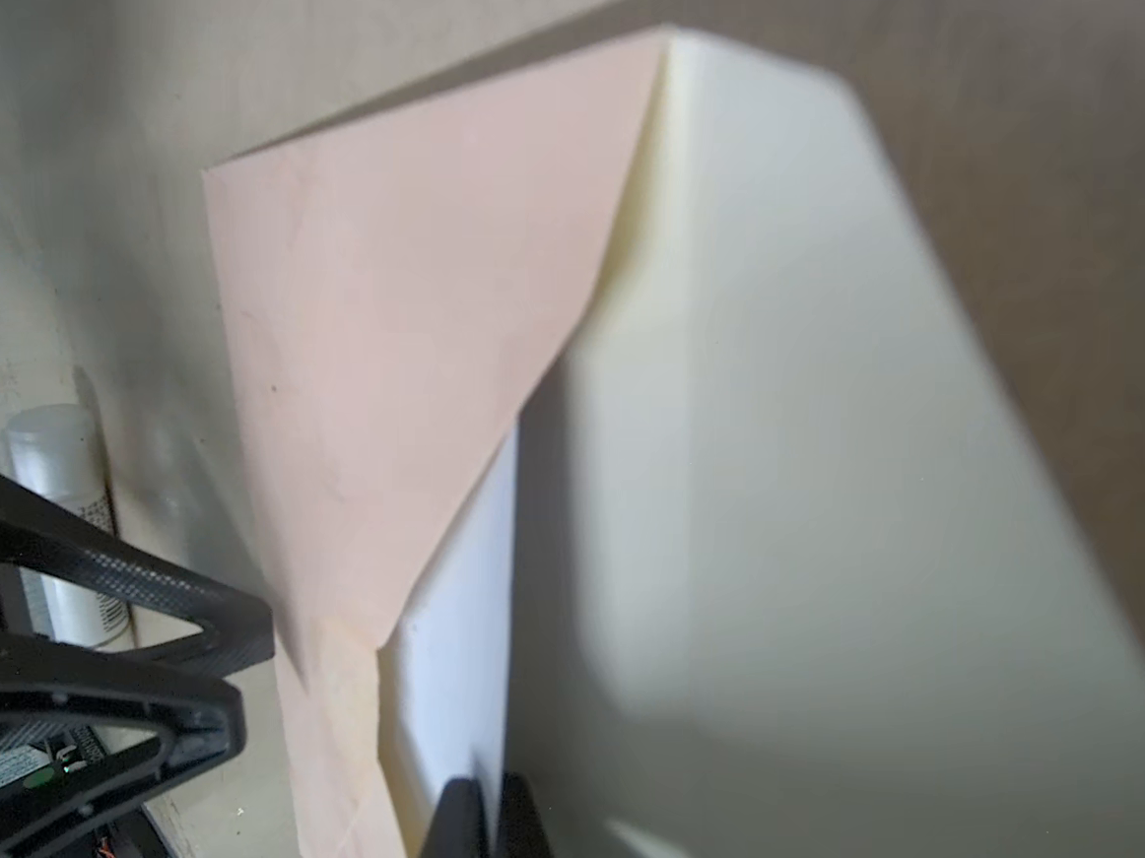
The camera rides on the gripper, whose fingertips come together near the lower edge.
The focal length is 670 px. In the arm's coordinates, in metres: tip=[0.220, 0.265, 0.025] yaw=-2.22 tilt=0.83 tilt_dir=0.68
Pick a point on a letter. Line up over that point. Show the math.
Letter: pixel (455, 596)
Going straight down, the gripper lands at: (528, 780)
Gap right in the picture ≈ -0.011 m
Gap up in the picture ≈ 0.027 m
Picture right, in the arm's axes = (cos(yaw), sin(yaw)) = (cos(-2.22), sin(-2.22)) = (-0.605, -0.797)
Picture up, in the arm's axes = (-sin(yaw), cos(yaw)) = (0.797, -0.605)
Move = gap right × picture right + gap up × picture up = -0.011 × (-0.605, -0.797) + 0.027 × (0.797, -0.605) = (0.028, -0.008) m
Goal = tip + move = (0.220, 0.265) + (0.028, -0.008) = (0.248, 0.257) m
Length of the move = √(0.028² + (-0.008)²) = 0.029 m
Lined up before the move (within 0.02 m)? 0.029 ≥ 0.02, so no
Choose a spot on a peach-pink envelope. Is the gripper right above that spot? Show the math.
Peach-pink envelope: pixel (398, 320)
Going straight down, the gripper lands at: (528, 780)
Gap right in the picture ≈ -0.019 m
Gap up in the picture ≈ 0.063 m
Picture right, in the arm's axes = (cos(yaw), sin(yaw)) = (cos(-2.22), sin(-2.22)) = (-0.605, -0.797)
Picture up, in the arm's axes = (-sin(yaw), cos(yaw)) = (0.797, -0.605)
Move = gap right × picture right + gap up × picture up = -0.019 × (-0.605, -0.797) + 0.063 × (0.797, -0.605) = (0.062, -0.023) m
Goal = tip + move = (0.220, 0.265) + (0.062, -0.023) = (0.282, 0.242) m
Length of the move = √(0.062² + (-0.023)²) = 0.066 m
Lined up (within 0.02 m)? 0.066 ≥ 0.02, so no
